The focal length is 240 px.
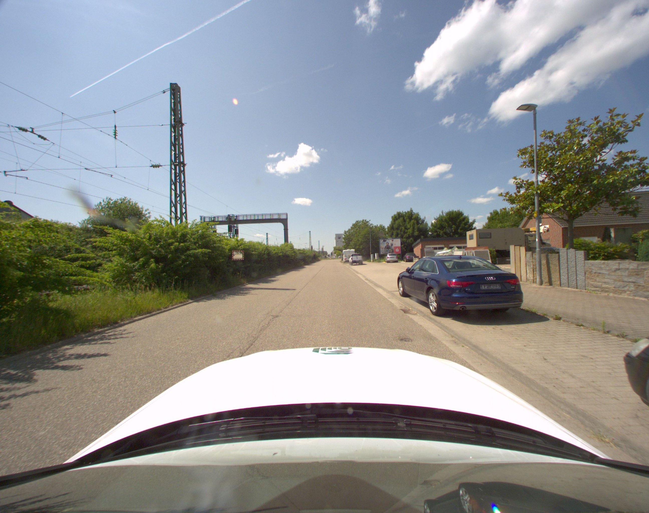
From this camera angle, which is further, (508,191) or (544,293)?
(508,191)

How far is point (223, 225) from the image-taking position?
45.4 m

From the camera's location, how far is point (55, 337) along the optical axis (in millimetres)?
4341

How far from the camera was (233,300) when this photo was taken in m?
8.41

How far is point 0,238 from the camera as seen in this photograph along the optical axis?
14.3ft

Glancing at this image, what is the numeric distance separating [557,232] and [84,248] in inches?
1316

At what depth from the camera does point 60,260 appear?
15.6ft

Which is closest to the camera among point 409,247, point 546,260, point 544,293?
point 544,293

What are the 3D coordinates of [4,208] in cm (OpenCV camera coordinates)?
(-511, -73, 382)

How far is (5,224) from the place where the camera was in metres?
3.86

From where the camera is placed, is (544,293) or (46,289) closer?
(46,289)

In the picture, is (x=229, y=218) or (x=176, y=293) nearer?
(x=176, y=293)

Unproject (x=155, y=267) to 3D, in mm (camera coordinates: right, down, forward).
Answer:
(-5755, 418, 8036)

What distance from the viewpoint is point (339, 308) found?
22.8 feet

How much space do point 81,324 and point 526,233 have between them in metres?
29.6

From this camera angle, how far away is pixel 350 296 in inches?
358

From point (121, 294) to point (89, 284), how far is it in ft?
8.26

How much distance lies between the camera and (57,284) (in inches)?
202

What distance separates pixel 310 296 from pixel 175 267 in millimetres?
5075

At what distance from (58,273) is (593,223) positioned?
113 ft

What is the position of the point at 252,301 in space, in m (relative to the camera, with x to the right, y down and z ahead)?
(-2.63, 1.57, 8.37)

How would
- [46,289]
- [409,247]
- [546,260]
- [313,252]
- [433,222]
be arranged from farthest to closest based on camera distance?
1. [313,252]
2. [433,222]
3. [409,247]
4. [546,260]
5. [46,289]

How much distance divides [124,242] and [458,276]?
1091 centimetres
